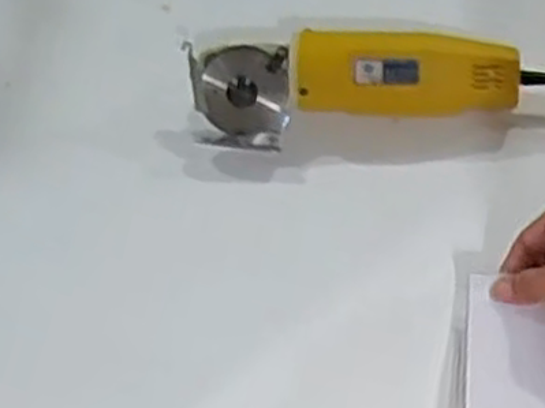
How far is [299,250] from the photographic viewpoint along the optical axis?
2.278 ft

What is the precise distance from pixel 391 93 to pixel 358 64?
0.032m

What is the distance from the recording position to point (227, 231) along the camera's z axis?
27.72 inches

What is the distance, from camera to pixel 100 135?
2.518 feet

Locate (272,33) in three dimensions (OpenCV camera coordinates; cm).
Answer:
(0.1, -14.5, 81.4)

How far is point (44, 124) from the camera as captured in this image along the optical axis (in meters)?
0.783

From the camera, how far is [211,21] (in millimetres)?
817

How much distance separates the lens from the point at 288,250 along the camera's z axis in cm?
69.4

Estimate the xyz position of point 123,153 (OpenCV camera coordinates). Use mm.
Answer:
(-115, -39, 755)

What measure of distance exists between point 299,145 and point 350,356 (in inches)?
6.55

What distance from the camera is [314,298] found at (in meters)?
0.676

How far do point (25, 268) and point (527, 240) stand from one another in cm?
36.4

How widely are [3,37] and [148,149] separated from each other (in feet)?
0.609

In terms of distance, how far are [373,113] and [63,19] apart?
0.301m

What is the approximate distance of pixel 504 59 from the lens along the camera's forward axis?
693mm

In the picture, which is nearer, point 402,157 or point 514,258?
point 514,258

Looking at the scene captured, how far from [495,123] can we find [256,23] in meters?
0.234

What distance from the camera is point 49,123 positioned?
0.783m

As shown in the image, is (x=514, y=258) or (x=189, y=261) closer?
(x=514, y=258)

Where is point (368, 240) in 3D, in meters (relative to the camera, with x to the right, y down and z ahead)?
(0.070, 0.027, 0.692)
